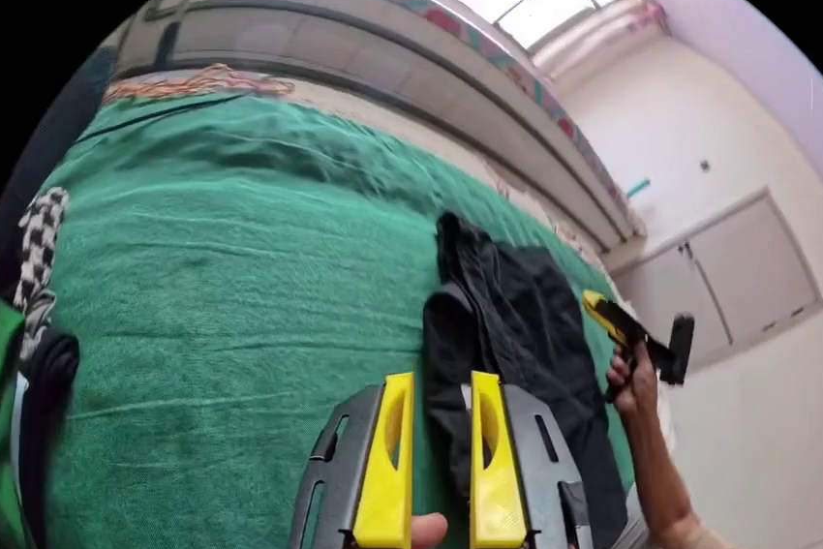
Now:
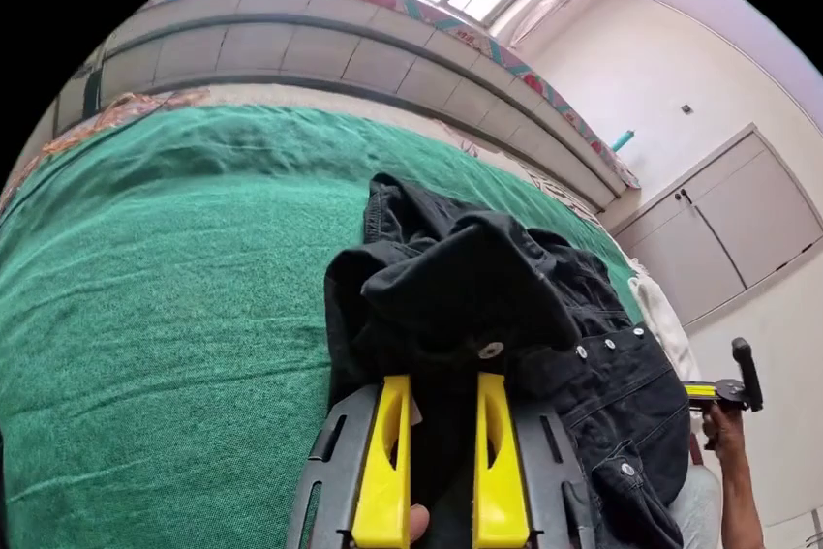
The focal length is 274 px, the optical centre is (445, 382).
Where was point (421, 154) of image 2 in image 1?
[471, 196]
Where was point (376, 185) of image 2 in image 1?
[443, 225]
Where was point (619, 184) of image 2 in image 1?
[627, 229]
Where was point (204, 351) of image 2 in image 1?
[338, 325]
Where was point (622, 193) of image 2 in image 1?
[628, 237]
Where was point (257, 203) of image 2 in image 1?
[361, 220]
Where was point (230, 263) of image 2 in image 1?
[350, 266]
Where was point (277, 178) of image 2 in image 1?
[369, 199]
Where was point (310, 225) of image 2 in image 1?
[401, 249]
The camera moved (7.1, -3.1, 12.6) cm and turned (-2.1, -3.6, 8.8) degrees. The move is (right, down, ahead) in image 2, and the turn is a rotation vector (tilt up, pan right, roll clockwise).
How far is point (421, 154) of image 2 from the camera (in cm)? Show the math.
Match in image 1: (471, 196)
Lens distortion: too large to triangulate
Depth ≈ 41.3 cm
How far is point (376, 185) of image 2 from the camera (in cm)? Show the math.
Match in image 1: (443, 225)
Lens distortion: too large to triangulate
Depth ≈ 29.8 cm
